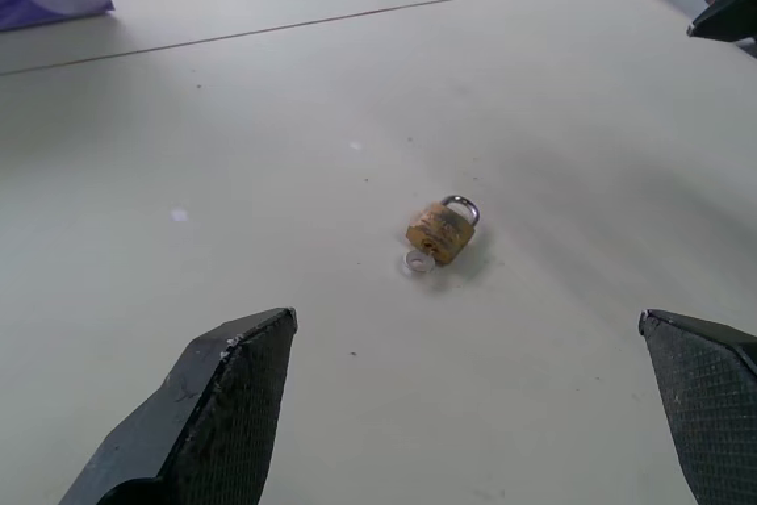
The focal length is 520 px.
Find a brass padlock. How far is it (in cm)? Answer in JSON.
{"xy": [439, 232], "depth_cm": 22.5}
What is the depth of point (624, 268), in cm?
26.2
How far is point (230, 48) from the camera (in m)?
0.272
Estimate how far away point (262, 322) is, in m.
0.086
